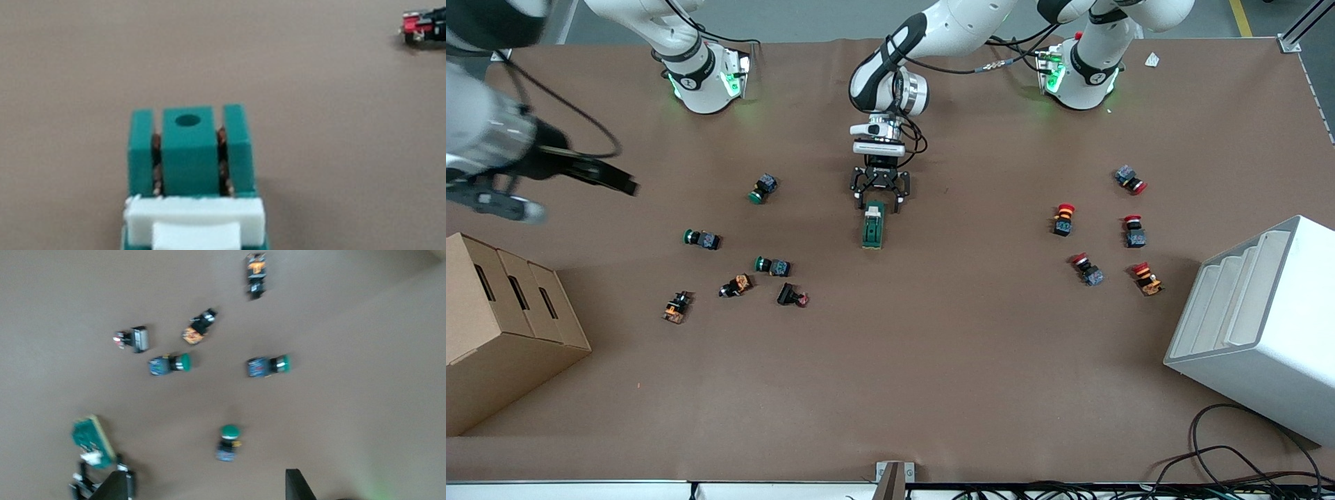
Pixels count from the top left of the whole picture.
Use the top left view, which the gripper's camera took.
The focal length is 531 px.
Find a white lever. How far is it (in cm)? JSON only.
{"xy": [193, 230], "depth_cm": 14.0}
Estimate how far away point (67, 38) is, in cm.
38.6
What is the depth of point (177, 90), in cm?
30.9
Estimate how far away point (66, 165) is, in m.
0.25
